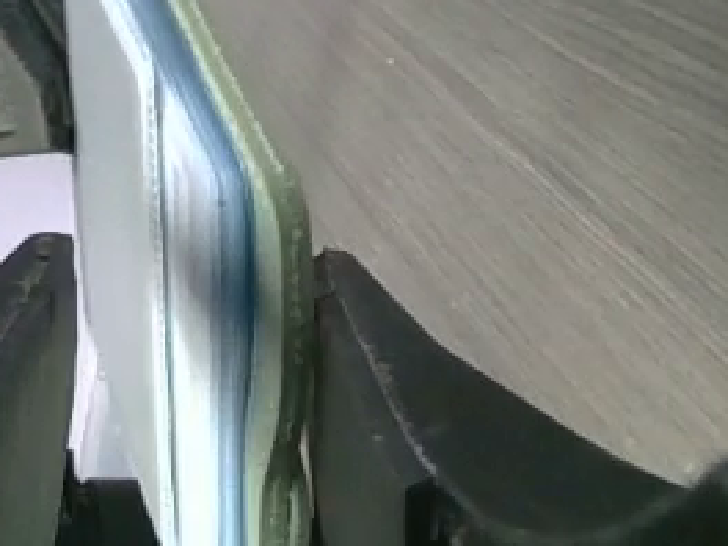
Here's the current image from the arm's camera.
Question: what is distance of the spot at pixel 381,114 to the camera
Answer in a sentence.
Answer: The spot at pixel 381,114 sits about 44.9 cm away.

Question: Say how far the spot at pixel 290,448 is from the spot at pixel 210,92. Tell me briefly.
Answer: Approximately 4.0 cm.

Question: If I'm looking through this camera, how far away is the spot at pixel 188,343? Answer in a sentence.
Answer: It's about 13.7 cm away.

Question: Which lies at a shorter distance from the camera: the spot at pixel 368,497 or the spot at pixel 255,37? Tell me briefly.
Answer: Closer: the spot at pixel 368,497

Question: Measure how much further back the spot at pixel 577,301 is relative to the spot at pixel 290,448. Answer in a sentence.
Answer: It's 19.9 cm deeper.

